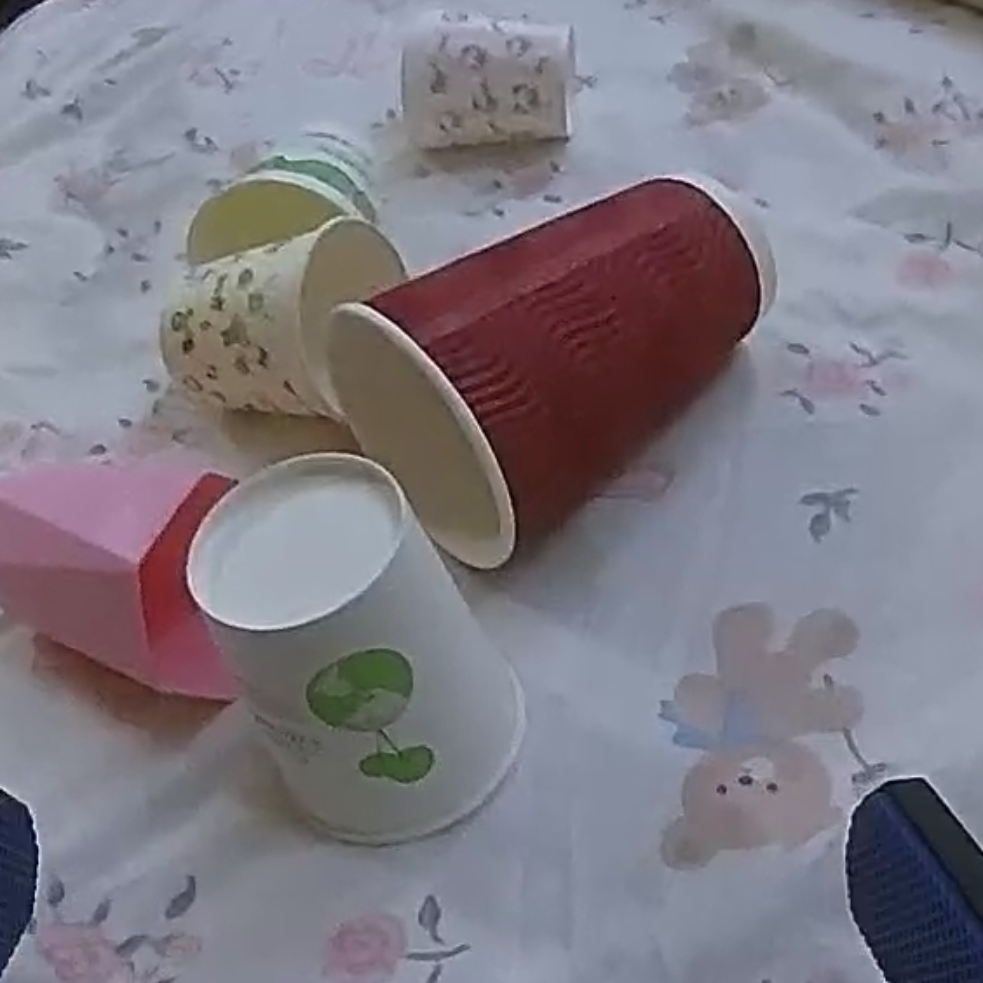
Query: Assuming the camera doesn't move, which way should the yellow-green cup at <284, 203> be pushed sideways so it sits in the horizontal centre of the image?
Result: right
Query: Please say which way the leaf-print cup at <258, 333> must be moved horizontally for it to be centred in this photo.
Result: right
Query: Give the horizontal direction the pink faceted cup at <101, 569> has to move in to be centred in the image.
Result: right
Query: To bring the red cup at <572, 368> to the leaf-print cup at <258, 333>, is the motion to the right or to the left in the image?
Result: left
Query: For reaching the pink-print cup at <494, 81>, does the red cup at <572, 368> go up or down in the picture?
Result: up
Query: Is the pink-print cup at <494, 81> too wide for a parallel gripper with a 4cm stroke?
Result: yes
Query: In the frame, is the pink faceted cup at <101, 569> to the right or to the left of the pink-print cup at <494, 81>?
Result: left
